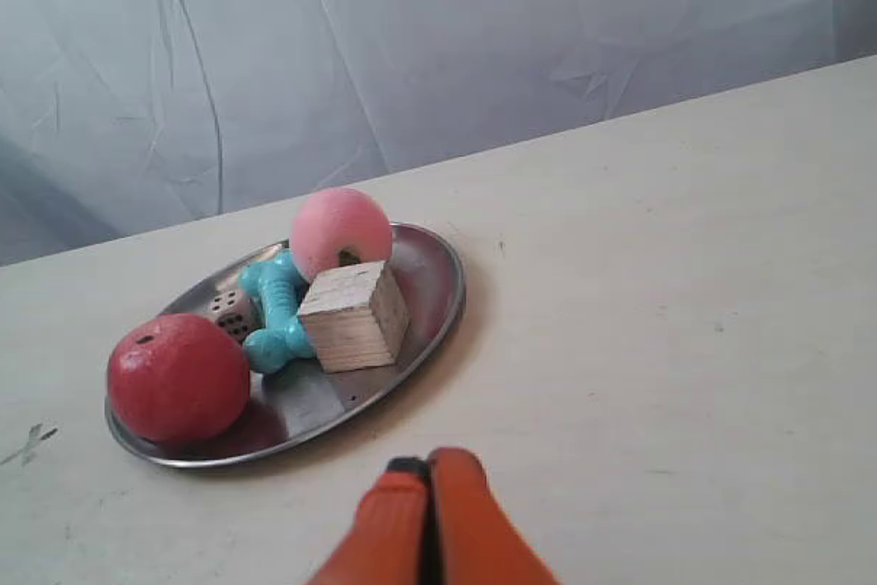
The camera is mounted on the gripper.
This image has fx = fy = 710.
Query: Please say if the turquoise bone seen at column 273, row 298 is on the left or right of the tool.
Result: Relative to the gripper, the turquoise bone seen at column 273, row 298 is on the left.
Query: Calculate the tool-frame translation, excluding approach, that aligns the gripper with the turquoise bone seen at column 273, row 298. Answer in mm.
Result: The alignment correction needed for the turquoise bone seen at column 273, row 298 in the gripper's frame is 111 millimetres left and 96 millimetres down.
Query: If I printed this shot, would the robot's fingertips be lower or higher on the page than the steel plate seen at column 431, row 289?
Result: The robot's fingertips are lower in the shot.
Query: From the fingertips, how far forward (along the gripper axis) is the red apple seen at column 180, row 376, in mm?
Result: The fingertips would draw even with the red apple seen at column 180, row 376 after a forward move of 282 millimetres.
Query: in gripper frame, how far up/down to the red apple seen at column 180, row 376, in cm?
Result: The up/down offset of the red apple seen at column 180, row 376 from the tool axis, in the gripper's frame, is 10.7 centimetres down.
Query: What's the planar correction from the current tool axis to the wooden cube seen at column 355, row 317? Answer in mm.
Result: The in-plane displacement from the gripper axis to the wooden cube seen at column 355, row 317 amounts to 44 millimetres left and 79 millimetres down.
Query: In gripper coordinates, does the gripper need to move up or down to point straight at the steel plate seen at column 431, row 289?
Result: For pointing at the steel plate seen at column 431, row 289, the required vertical shift in the gripper's frame is down.
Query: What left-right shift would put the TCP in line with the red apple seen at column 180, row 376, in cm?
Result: Compared with the fingertips, the red apple seen at column 180, row 376 sits off to the side by 14.4 centimetres left.
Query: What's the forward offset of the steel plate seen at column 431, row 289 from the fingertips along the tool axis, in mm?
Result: The remaining forward travel before the fingers are even with the steel plate seen at column 431, row 289 is 383 millimetres.
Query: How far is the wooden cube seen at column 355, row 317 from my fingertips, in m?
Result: Measured from the fingertips, the wooden cube seen at column 355, row 317 is 0.319 metres away.
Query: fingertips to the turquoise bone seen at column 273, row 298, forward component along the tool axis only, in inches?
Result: Along the gripper's pointing direction, the turquoise bone seen at column 273, row 298 lies ahead of the fingertips by 15.5 inches.
